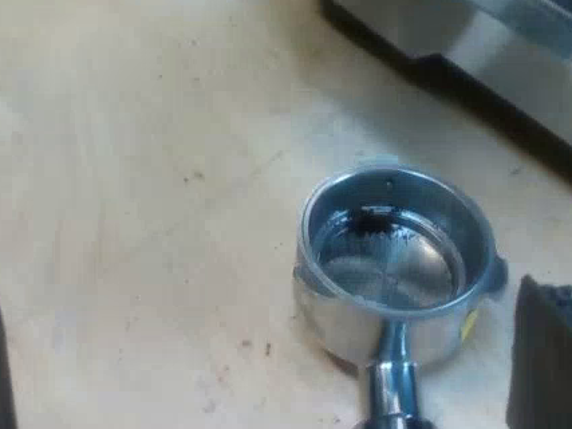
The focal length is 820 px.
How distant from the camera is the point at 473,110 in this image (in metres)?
0.330

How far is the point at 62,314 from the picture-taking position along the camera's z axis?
27.6 cm

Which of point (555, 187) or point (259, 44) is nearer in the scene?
point (555, 187)

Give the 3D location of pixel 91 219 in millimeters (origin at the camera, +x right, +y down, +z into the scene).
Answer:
(-72, 2, 300)

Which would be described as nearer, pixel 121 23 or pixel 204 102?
pixel 204 102

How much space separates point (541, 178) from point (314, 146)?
0.281 feet

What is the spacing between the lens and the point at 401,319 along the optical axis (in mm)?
231

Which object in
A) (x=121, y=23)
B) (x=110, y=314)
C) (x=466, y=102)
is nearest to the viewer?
(x=110, y=314)

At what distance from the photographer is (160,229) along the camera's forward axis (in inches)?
11.68

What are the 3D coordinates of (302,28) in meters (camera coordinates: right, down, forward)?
(0.007, -0.083, 0.362)

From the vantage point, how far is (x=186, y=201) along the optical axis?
30.4cm

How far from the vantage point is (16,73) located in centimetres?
34.6

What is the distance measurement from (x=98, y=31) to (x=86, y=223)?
107mm

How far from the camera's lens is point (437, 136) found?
12.70 inches

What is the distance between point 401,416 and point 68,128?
0.178 m

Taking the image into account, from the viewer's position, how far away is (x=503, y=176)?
12.20 inches

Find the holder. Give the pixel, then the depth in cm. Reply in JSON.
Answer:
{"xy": [395, 266], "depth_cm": 27.8}

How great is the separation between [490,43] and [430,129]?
0.145 ft
